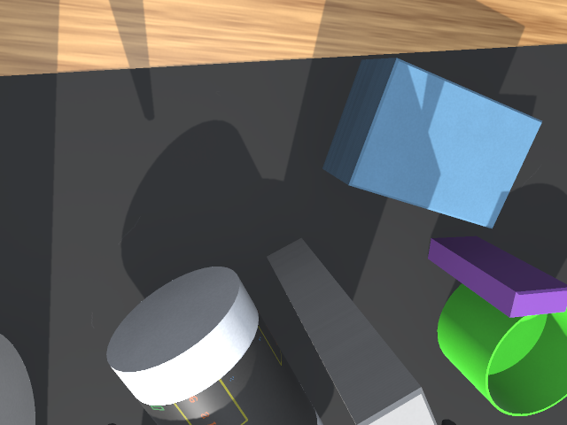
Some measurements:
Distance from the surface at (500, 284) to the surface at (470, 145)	51 mm
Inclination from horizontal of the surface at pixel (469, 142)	0 degrees
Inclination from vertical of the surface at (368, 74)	0 degrees
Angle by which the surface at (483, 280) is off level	90 degrees
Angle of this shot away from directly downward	23 degrees
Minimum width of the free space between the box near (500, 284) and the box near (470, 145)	14 mm
